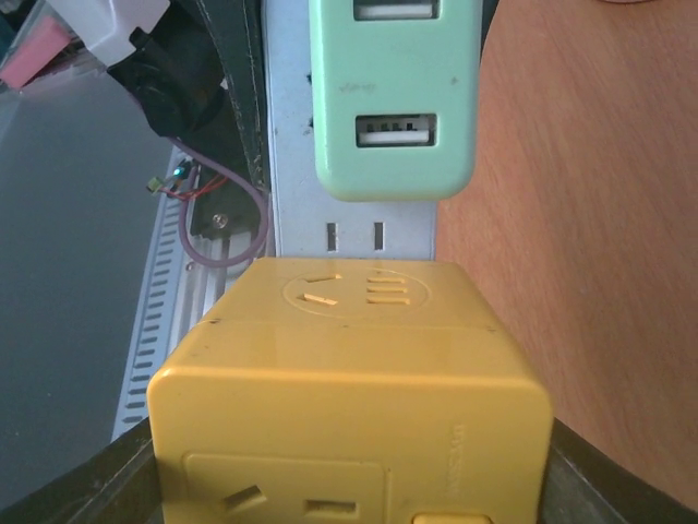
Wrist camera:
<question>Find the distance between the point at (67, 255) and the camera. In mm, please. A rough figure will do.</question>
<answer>Depth: 467 millimeters.</answer>
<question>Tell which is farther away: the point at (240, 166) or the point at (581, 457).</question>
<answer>I think the point at (240, 166).</answer>
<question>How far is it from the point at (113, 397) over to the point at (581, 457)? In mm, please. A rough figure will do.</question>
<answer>About 385 millimeters apart.</answer>
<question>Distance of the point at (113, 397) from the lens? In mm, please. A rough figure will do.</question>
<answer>Somewhere near 358 millimeters.</answer>
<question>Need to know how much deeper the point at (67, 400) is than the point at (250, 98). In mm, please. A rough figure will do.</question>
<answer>It's 264 millimeters deeper.</answer>
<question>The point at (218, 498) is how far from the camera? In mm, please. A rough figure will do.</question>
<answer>66 millimeters.</answer>
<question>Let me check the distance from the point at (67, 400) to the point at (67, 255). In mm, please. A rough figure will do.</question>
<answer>Close to 169 millimeters.</answer>
